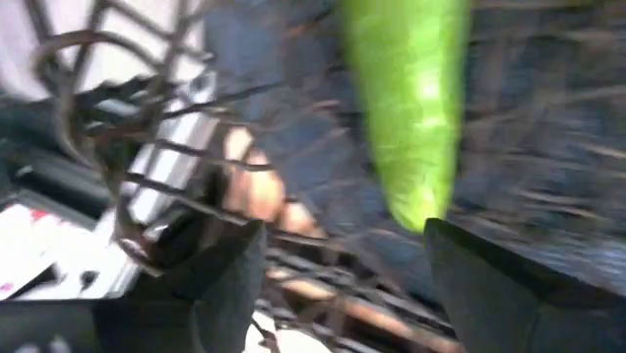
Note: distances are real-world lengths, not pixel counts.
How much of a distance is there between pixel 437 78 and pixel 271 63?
91 millimetres

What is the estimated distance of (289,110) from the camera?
0.606 ft

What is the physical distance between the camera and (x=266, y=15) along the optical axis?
16.7 cm

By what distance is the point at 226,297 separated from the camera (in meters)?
0.072

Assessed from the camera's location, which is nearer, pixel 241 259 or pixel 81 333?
pixel 81 333

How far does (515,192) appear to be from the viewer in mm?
156

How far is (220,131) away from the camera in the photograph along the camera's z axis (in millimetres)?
210

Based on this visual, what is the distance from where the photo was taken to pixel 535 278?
0.208 ft

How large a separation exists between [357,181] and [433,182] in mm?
48

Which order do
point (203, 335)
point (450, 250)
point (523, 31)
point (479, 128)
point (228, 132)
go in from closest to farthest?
point (203, 335), point (450, 250), point (523, 31), point (479, 128), point (228, 132)

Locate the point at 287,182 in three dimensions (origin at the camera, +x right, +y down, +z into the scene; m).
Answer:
(-0.016, 0.004, 0.207)

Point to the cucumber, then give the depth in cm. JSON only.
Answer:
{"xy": [411, 108], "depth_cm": 13.6}

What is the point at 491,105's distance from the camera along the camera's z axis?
5.68 inches

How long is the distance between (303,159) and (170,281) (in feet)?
0.448

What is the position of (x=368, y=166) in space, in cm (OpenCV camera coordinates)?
(3.2, -0.6, 18.0)

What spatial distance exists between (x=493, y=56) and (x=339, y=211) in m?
0.116

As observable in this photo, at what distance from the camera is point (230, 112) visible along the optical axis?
20.1 cm

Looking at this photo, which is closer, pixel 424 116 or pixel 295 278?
pixel 424 116
